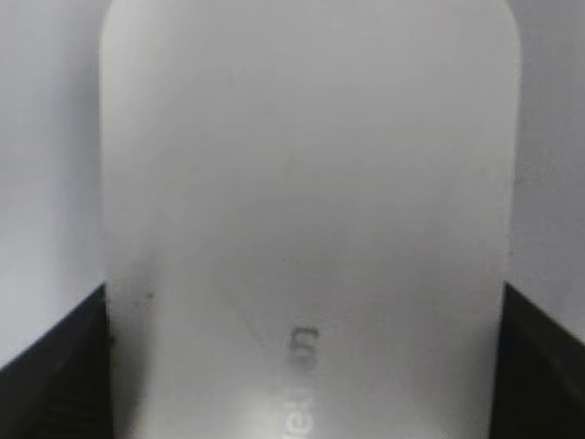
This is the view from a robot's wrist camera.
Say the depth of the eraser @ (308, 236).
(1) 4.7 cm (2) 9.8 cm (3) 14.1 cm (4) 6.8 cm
2
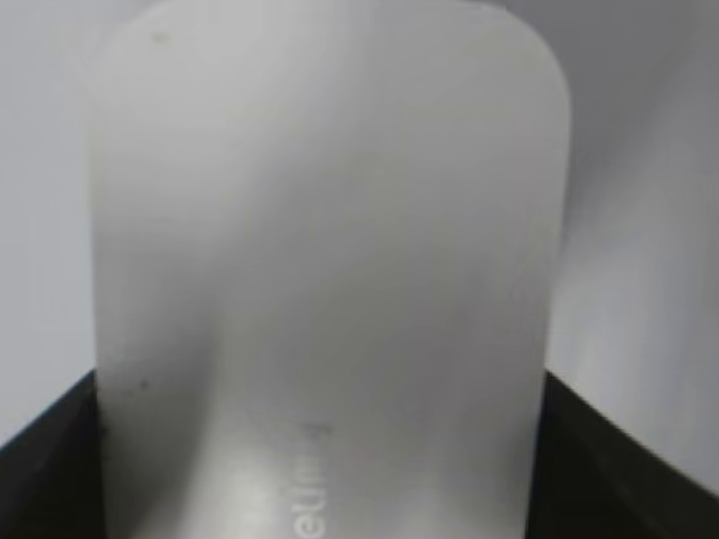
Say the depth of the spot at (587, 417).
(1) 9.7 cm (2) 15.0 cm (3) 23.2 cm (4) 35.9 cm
1
